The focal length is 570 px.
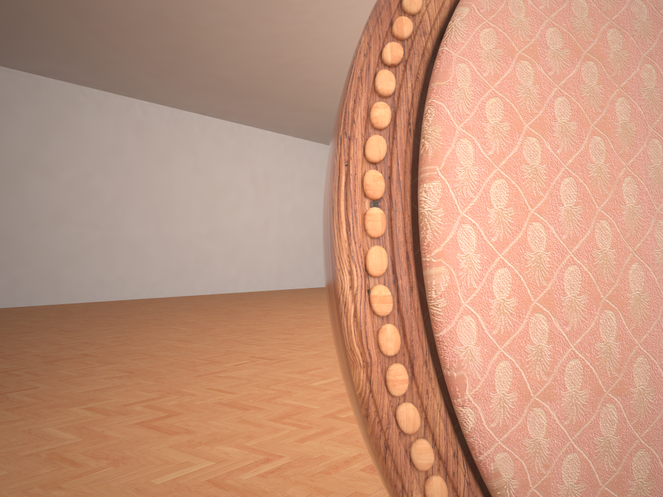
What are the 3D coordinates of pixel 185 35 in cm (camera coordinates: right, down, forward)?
(-211, -318, 830)

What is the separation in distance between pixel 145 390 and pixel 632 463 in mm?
3339

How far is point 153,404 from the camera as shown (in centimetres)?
293

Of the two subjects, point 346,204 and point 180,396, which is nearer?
point 346,204

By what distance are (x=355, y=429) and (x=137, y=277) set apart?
9.82 metres

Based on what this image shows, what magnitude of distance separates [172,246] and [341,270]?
12.4 m

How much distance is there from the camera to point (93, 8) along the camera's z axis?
7.37m

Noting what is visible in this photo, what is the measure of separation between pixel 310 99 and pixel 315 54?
2.51m

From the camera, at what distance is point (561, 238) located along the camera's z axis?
207 mm

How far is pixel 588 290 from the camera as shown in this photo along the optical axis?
0.21 metres

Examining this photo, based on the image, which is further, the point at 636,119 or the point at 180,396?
the point at 180,396

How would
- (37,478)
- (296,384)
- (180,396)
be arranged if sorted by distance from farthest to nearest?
(296,384)
(180,396)
(37,478)

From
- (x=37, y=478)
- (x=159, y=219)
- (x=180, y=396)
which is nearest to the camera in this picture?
(x=37, y=478)

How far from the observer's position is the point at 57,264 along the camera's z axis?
10.2 meters

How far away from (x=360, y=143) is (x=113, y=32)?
29.7 ft

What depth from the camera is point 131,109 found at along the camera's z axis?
37.3ft

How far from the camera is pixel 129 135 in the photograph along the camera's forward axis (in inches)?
447

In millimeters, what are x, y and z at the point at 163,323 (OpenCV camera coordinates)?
(-1987, 809, 6790)

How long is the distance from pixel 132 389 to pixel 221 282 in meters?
9.93

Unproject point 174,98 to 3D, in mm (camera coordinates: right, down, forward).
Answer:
(-3126, -3136, 11430)

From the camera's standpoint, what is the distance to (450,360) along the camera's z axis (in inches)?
8.0

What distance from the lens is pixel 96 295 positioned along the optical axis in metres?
10.8

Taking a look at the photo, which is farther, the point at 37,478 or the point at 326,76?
the point at 326,76
